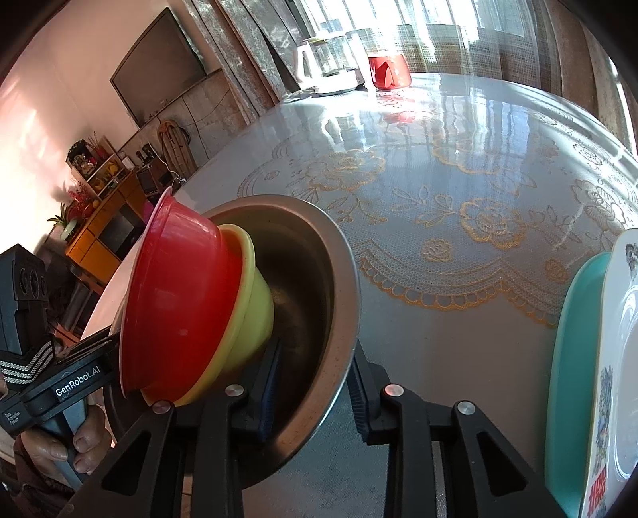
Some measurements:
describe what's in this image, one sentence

A hand-held GetGrip gripper reaches over a shiny patterned tabletop toward red and yellow bowls sitting in a metal bowl, with a turquoise tray and a white patterned dish on the right and a glass jug and a red cup near a curtained window.

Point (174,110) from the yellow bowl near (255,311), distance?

1.898 m

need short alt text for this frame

A handheld gripper at a metal bowl with colorful bowls nested inside, on a table with a floral lace-pattern cover.

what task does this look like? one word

Stacking

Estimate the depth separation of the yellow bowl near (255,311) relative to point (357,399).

0.025 m

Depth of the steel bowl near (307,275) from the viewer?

0.136 m

